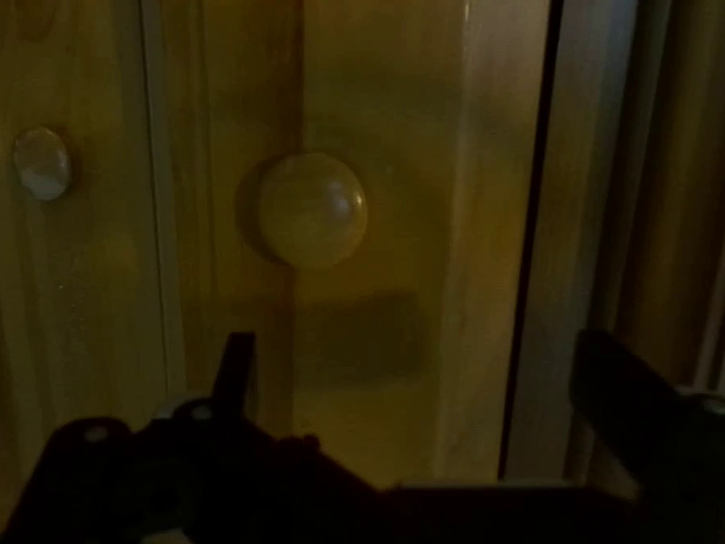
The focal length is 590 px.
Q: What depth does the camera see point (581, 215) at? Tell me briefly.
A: Around 29.4 cm.
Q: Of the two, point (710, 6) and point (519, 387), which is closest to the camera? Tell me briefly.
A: Point (710, 6), it seems.
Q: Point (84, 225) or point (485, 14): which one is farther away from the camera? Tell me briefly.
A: Farther: point (84, 225)
